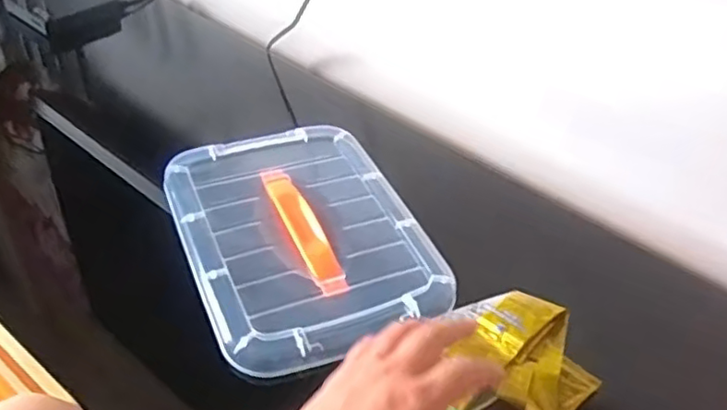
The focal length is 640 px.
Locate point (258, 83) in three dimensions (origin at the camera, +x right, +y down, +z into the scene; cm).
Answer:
(-18.5, -21.5, 113.2)

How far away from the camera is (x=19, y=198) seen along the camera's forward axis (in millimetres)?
1963

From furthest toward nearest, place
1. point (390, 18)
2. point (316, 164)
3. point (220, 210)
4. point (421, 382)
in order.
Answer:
point (390, 18)
point (316, 164)
point (220, 210)
point (421, 382)

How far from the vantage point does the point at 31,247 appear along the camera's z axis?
82.75 inches

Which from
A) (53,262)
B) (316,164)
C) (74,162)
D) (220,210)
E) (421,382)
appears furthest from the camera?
(53,262)

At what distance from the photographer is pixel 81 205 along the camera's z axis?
5.183ft

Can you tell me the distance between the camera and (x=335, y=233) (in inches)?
22.91

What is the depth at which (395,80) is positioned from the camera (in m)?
0.792

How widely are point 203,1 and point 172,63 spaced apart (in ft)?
0.684

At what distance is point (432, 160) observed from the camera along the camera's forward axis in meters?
0.839

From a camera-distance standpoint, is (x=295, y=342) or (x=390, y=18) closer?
(x=295, y=342)

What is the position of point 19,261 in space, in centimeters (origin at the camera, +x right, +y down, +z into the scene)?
(-110.7, 18.3, 206.0)

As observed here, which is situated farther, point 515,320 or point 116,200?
point 116,200

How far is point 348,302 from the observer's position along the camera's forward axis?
20.70 inches

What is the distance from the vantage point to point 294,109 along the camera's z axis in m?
0.867

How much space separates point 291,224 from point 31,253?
184.2 cm

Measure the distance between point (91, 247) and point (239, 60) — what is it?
843 millimetres

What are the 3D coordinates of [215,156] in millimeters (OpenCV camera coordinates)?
(-149, -49, 645)

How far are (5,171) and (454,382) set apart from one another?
1853 mm

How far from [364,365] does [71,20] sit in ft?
2.251

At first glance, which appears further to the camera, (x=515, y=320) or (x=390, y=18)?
(x=390, y=18)

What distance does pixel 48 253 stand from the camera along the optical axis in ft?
7.054

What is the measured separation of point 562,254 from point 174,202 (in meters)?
0.462
